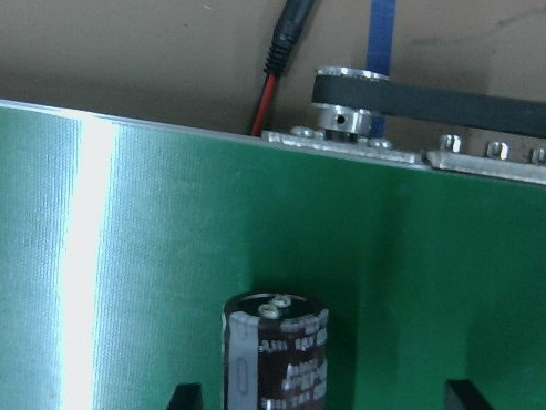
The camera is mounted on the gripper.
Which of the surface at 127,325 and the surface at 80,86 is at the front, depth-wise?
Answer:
The surface at 127,325.
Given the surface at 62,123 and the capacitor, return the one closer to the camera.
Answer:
The capacitor.
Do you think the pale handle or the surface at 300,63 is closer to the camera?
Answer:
No pale handle in view.
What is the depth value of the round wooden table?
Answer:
No round wooden table in this image.
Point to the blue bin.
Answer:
Not visible.
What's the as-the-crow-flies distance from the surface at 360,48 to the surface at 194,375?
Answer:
14.6 centimetres.
